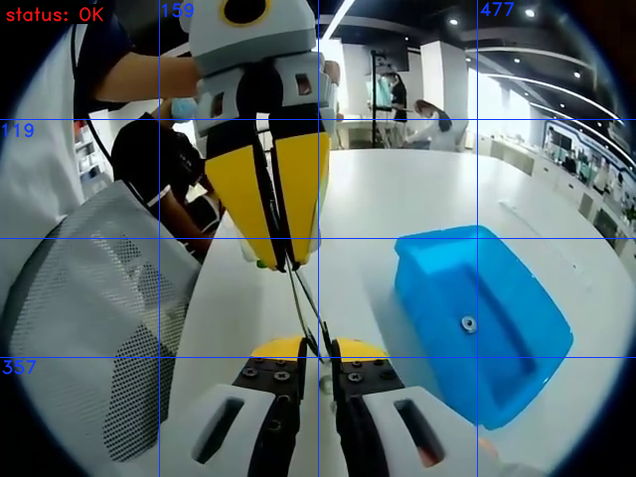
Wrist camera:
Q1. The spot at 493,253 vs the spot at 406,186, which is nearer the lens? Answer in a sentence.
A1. That's the spot at 493,253.

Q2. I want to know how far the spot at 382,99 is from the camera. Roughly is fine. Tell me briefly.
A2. Estimated at 1458 millimeters.

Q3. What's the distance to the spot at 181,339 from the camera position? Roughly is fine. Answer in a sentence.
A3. That's 153 millimeters.

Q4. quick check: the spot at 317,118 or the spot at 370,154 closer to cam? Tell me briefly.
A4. The spot at 317,118.

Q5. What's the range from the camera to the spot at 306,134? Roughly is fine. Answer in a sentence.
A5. Its depth is about 73 millimeters.

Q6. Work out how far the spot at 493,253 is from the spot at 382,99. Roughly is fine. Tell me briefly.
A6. Just about 1835 millimeters.

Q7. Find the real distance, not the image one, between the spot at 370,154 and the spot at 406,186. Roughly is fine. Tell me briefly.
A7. About 276 millimeters apart.

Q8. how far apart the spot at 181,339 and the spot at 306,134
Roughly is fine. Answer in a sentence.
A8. They're about 201 millimeters apart.

